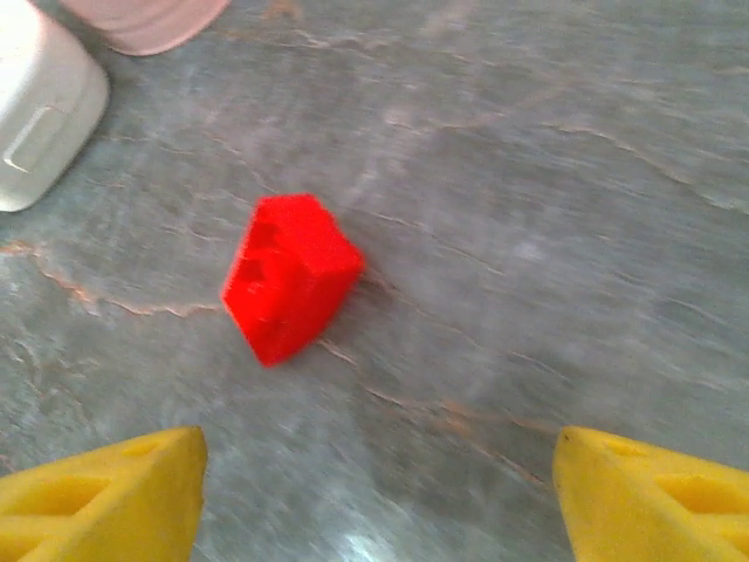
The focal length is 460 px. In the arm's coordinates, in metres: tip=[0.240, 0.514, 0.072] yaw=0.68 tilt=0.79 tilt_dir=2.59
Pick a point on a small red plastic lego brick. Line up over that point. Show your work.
Small red plastic lego brick: at (295, 269)
Spot straight below the gripper: (430, 436)
Gap right in the picture ≈ -0.030 m
Gap up in the picture ≈ 0.046 m
Picture right, in the arm's axes = (cos(yaw), sin(yaw)) = (cos(0.68), sin(0.68)) = (0.778, 0.629)
Picture up, in the arm's axes = (-sin(yaw), cos(yaw)) = (-0.629, 0.778)
Move = gap right · picture right + gap up · picture up = -0.030 · (0.778, 0.629) + 0.046 · (-0.629, 0.778) = (-0.052, 0.017) m
New position = tip + move = (0.240, 0.514) + (-0.052, 0.017) = (0.188, 0.531) m
Length of the move = √((-0.052)² + 0.017²) = 0.055 m
Already lined up (within 0.02 m)? 0.055 ≥ 0.02, so no
